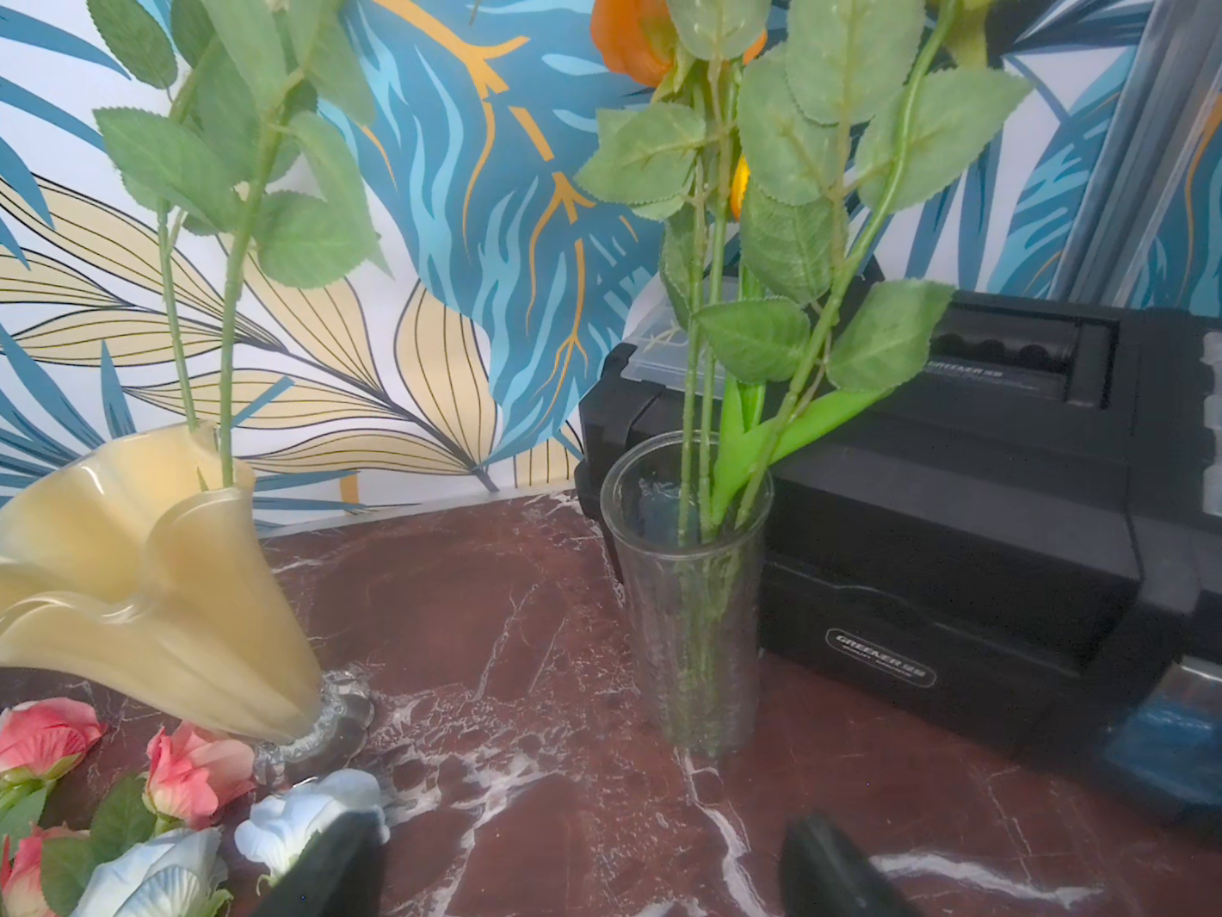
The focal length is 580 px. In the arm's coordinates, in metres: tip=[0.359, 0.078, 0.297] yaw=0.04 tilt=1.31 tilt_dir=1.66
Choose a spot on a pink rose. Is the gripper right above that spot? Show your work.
Pink rose: pixel (197, 762)
Going straight down, the gripper lands: below the image
Error right in the image ≈ -0.303 m
Error up in the image ≈ 0.145 m
Image right, in the arm's axes = (cos(yaw), sin(yaw)) = (cos(0.04), sin(0.04)) = (0.999, 0.040)
Image up, in the arm's axes = (-sin(yaw), cos(yaw)) = (-0.040, 0.999)
Move = error right × image right + error up × image up = -0.303 × (0.999, 0.040) + 0.145 × (-0.040, 0.999) = (-0.308, 0.133) m
New position = tip + move = (0.359, 0.078) + (-0.308, 0.133) = (0.051, 0.211) m
Length of the move = √((-0.308)² + 0.133²) = 0.335 m
Lined up (within 0.02 m)? 0.335 ≥ 0.02, so no
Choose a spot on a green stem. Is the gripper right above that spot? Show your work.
Green stem: pixel (845, 274)
Going straight down, the gripper lands: below the image
Error right in the image ≈ 0.097 m
Error up in the image ≈ 0.170 m
Image right, in the arm's axes = (cos(yaw), sin(yaw)) = (cos(0.04), sin(0.04)) = (0.999, 0.040)
Image up, in the arm's axes = (-sin(yaw), cos(yaw)) = (-0.040, 0.999)
Move = error right × image right + error up × image up = 0.097 × (0.999, 0.040) + 0.170 × (-0.040, 0.999) = (0.090, 0.174) m
New position = tip + move = (0.359, 0.078) + (0.090, 0.174) = (0.449, 0.252) m
Length of the move = √(0.090² + 0.174²) = 0.196 m
Lined up (within 0.02 m)? 0.196 ≥ 0.02, so no
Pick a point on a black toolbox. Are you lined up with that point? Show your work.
Black toolbox: pixel (1006, 572)
Going straight down, the gripper lands: below the image
Error right in the image ≈ 0.173 m
Error up in the image ≈ 0.142 m
Image right, in the arm's axes = (cos(yaw), sin(yaw)) = (cos(0.04), sin(0.04)) = (0.999, 0.040)
Image up, in the arm's axes = (-sin(yaw), cos(yaw)) = (-0.040, 0.999)
Move = error right × image right + error up × image up = 0.173 × (0.999, 0.040) + 0.142 × (-0.040, 0.999) = (0.167, 0.149) m
New position = tip + move = (0.359, 0.078) + (0.167, 0.149) = (0.526, 0.227) m
Length of the move = √(0.167² + 0.149²) = 0.224 m
Lined up (within 0.02 m)? 0.224 ≥ 0.02, so no
